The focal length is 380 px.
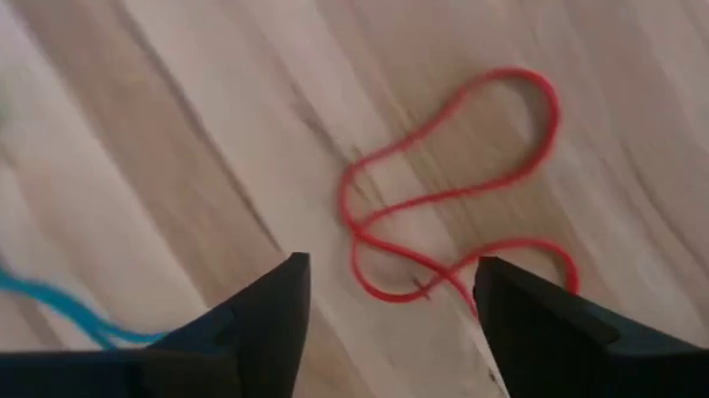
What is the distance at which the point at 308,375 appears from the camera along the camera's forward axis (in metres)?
0.15

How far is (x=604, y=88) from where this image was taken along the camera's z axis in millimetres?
96

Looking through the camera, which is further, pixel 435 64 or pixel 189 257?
pixel 189 257

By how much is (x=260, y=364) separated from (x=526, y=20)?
0.10 m

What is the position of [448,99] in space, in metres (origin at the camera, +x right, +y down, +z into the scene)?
(0.027, -0.028, 0.108)

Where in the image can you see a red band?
(455,194)

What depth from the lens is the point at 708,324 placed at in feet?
0.34

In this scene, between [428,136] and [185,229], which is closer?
[428,136]

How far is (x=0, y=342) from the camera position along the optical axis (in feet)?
0.65

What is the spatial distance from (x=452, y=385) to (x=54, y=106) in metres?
0.18

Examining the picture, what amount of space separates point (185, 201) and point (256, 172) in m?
0.03

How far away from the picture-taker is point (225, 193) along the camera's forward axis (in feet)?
0.45

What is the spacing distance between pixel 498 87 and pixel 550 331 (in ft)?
0.21

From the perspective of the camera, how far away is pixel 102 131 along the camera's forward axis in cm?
14.6

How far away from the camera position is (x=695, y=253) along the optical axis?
99mm

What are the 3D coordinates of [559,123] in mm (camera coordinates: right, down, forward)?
(54, -20, 100)

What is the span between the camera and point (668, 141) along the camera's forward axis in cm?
9.5

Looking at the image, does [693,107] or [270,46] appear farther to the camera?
[270,46]
